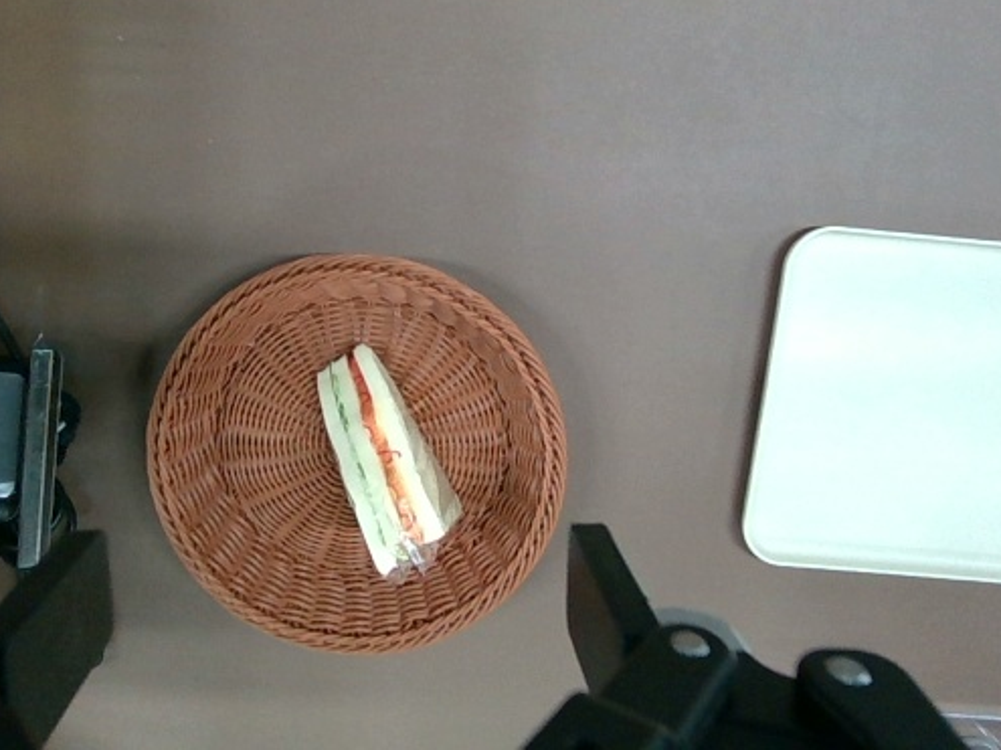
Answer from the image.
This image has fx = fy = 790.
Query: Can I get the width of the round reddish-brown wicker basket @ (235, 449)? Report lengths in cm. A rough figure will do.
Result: 29
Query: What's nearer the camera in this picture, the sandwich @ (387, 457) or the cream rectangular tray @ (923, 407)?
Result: sandwich
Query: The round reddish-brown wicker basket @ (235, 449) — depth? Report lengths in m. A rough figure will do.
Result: 0.59
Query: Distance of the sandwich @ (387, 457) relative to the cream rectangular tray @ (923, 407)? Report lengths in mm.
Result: 412
